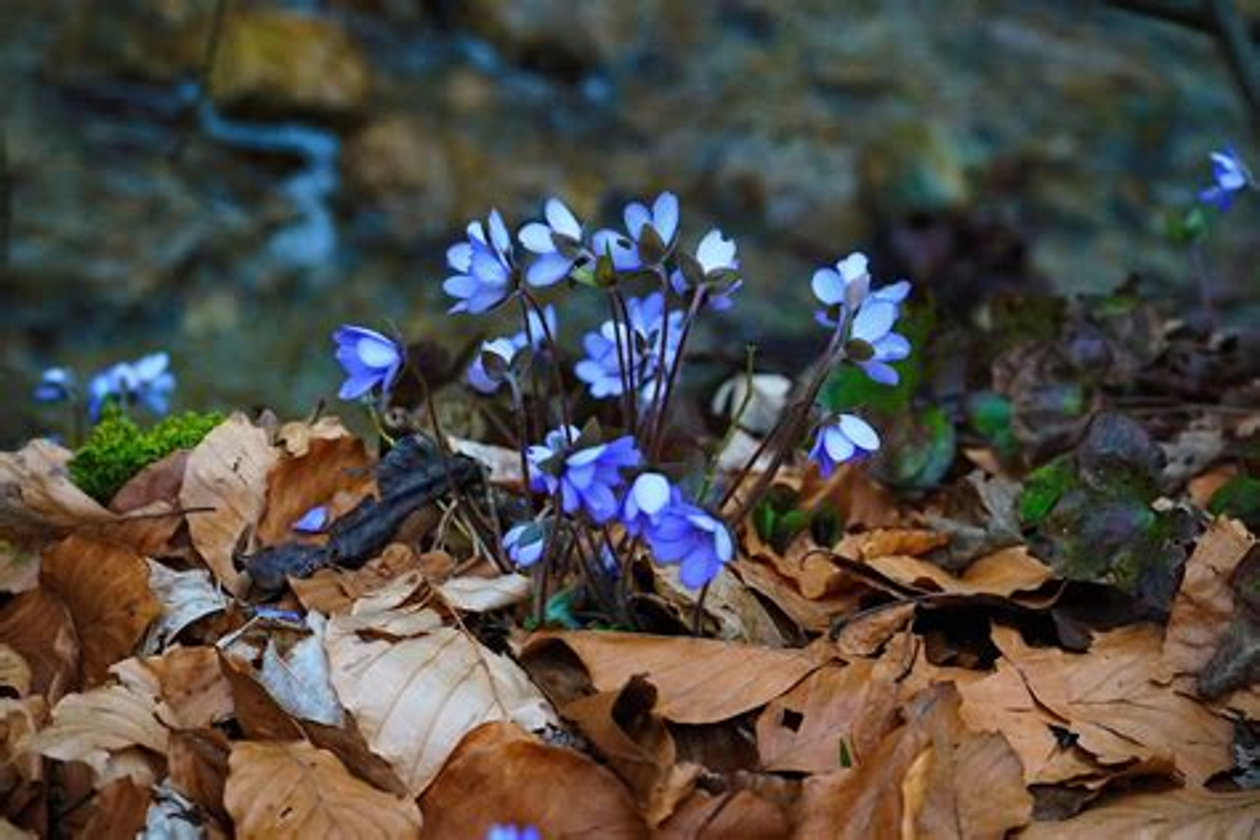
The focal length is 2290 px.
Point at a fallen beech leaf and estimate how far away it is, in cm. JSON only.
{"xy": [684, 671], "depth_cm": 64.5}
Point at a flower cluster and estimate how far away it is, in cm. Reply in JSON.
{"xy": [633, 373], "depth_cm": 70.8}
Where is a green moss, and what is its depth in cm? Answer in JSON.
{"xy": [131, 447], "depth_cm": 77.2}
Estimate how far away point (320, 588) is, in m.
0.685
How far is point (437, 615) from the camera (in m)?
0.664
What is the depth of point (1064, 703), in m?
0.657
